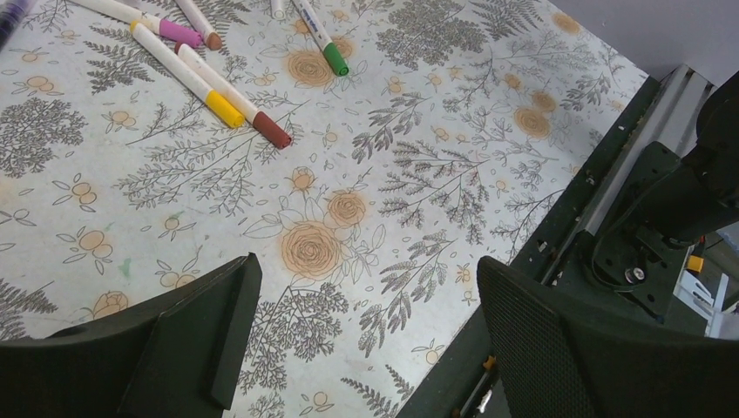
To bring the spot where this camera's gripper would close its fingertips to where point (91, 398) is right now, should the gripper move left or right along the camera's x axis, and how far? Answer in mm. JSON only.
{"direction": "left", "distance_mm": 44}

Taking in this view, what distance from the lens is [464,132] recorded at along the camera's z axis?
340 millimetres

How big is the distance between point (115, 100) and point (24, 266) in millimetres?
127

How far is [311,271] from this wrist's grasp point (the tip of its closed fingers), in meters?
0.10

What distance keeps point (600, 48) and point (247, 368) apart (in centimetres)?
54.3

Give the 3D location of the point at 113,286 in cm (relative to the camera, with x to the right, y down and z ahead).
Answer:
(-14.5, 4.1, 20.9)

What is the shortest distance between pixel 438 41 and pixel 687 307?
0.33 metres

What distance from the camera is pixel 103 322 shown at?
0.08 m

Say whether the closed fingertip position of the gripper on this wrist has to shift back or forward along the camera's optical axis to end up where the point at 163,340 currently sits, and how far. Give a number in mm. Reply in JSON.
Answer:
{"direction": "back", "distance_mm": 69}

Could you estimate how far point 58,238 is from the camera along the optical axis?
214 millimetres

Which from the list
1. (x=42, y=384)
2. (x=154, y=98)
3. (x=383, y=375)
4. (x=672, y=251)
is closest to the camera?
(x=42, y=384)

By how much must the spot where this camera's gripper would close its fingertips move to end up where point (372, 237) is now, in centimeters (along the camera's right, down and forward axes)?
(0.3, -0.2, 11.6)

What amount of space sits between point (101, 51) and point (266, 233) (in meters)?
0.20

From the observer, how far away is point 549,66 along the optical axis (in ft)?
1.40

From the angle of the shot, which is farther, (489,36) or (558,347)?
(489,36)

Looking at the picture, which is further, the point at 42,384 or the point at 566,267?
the point at 566,267

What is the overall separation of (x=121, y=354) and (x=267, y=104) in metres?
0.26

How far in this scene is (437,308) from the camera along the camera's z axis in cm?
25.2

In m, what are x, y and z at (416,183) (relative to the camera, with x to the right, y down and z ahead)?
(0.036, -0.024, 0.299)

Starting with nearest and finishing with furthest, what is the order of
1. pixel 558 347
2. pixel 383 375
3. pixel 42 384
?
pixel 42 384
pixel 558 347
pixel 383 375

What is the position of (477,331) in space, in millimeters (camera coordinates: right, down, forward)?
(73, 81, 254)

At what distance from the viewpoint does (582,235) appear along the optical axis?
314mm

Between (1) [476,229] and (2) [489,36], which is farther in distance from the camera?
(2) [489,36]

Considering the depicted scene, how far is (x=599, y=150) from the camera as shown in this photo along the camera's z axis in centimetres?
38.3

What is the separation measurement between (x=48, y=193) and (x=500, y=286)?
261 mm

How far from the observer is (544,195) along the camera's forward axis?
0.33 metres

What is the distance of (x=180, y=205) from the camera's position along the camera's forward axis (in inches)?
9.52
